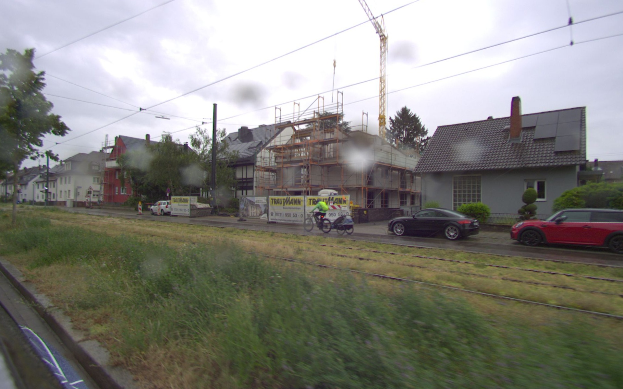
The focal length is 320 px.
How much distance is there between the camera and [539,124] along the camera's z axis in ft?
72.3

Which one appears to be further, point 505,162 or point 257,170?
point 257,170

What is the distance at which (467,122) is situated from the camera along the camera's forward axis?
26.4 meters

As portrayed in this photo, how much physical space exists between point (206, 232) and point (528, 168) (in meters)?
19.2

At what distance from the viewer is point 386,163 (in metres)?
28.7

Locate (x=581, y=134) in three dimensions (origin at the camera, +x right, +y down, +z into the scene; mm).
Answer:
(16544, -3485, 19506)

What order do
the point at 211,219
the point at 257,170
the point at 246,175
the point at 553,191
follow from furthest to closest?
the point at 246,175, the point at 257,170, the point at 211,219, the point at 553,191

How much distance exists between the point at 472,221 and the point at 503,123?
570 inches

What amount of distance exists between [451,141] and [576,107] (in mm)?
7904

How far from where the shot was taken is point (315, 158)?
99.5 feet

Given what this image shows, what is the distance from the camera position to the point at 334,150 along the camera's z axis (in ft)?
111

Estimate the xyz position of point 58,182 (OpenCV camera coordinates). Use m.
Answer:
(-53.96, -2.31, 70.52)

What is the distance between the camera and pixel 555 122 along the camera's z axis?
21.4 m

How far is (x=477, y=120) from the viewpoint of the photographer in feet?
85.2

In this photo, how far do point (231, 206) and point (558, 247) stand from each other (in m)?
28.7

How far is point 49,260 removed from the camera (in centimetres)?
688

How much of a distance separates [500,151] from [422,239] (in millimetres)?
11444

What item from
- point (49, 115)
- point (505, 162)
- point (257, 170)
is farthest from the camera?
point (257, 170)

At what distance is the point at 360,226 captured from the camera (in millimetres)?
15150

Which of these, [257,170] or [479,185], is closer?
[479,185]

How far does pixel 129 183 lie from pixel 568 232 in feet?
180

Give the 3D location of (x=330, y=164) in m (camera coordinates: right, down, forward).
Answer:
(2.10, -2.49, 28.99)

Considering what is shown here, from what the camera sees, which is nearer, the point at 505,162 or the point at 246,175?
the point at 505,162
